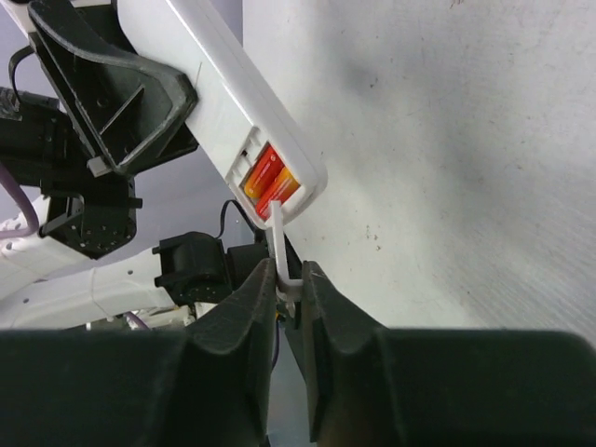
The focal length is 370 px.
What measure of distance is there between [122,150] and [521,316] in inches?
8.42

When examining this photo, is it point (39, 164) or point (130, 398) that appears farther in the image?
point (39, 164)

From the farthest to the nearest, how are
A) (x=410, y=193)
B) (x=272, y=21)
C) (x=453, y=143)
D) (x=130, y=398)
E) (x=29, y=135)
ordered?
(x=272, y=21) → (x=29, y=135) → (x=410, y=193) → (x=453, y=143) → (x=130, y=398)

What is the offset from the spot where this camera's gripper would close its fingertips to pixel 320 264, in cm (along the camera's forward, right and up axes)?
(21.6, 2.7, -2.3)

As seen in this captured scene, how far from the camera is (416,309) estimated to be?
0.219 meters

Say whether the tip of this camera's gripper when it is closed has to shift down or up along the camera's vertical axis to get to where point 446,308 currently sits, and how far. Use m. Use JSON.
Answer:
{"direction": "down", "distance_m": 0.027}

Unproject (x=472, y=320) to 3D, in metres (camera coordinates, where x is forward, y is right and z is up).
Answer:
(0.176, 0.085, -0.048)

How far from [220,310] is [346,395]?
0.154 ft

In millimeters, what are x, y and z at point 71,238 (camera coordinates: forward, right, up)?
(327, -203, -15)

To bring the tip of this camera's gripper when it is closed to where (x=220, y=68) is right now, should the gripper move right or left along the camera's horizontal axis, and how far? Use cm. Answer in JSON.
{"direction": "left", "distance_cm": 2.5}

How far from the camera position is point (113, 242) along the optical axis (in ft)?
1.121

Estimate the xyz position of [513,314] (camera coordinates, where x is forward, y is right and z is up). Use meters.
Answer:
(0.153, 0.092, -0.039)

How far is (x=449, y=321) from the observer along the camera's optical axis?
192 millimetres

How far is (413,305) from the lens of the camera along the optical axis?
0.221 metres

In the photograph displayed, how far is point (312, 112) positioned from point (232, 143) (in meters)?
0.204

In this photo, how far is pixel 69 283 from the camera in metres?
0.429

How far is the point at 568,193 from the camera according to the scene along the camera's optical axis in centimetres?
12.6

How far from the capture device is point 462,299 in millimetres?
181

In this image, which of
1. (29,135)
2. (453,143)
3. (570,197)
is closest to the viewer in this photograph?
(570,197)

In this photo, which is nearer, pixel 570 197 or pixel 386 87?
pixel 570 197

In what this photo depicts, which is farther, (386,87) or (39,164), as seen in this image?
(39,164)

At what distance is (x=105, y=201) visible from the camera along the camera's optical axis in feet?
1.020

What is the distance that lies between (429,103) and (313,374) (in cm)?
15.4

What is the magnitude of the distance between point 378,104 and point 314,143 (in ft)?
0.384

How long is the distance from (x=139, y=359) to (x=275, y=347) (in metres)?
0.566

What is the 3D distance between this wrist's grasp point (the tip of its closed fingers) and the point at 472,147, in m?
0.099

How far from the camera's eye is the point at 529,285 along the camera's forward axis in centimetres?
14.4
